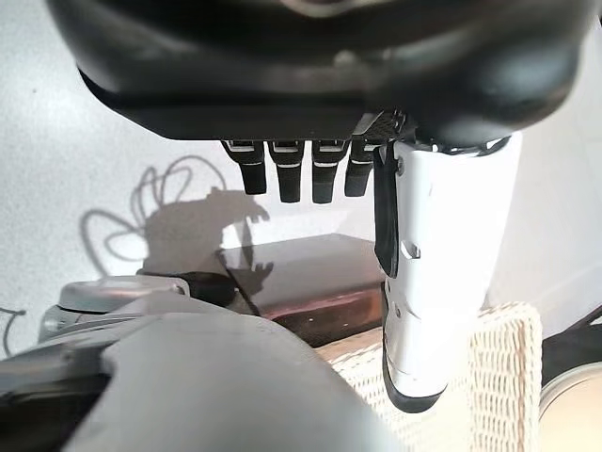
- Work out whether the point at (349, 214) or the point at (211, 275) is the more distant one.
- the point at (349, 214)
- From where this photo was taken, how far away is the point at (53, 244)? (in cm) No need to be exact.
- 49 cm
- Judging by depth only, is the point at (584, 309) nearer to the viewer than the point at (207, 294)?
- no
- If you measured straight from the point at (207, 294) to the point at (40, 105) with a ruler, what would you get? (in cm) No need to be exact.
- 41 cm
